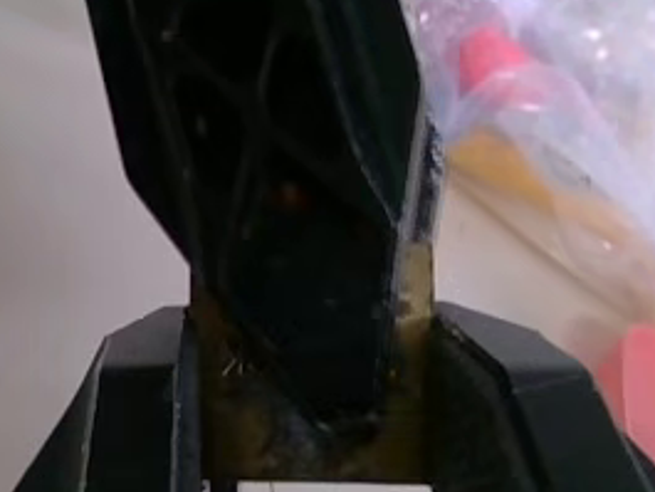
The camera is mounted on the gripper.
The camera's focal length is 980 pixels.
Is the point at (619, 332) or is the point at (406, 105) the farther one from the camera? It's the point at (619, 332).
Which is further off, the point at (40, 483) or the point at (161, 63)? The point at (161, 63) is deeper.
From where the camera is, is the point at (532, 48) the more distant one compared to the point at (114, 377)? Yes
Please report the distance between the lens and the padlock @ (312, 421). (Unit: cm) 9.0 centimetres, roughly.
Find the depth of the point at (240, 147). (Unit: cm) I'd estimate 8.7 centimetres.
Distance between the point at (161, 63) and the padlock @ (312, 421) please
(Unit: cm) That's roughly 3.5 centimetres.
